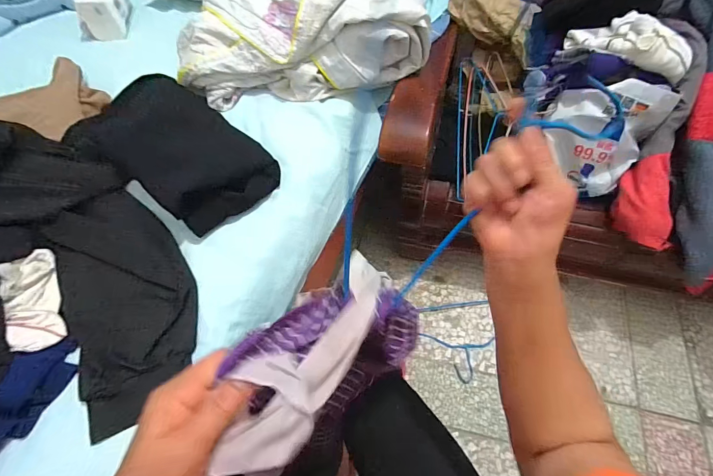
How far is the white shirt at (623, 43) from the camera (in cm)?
69.4
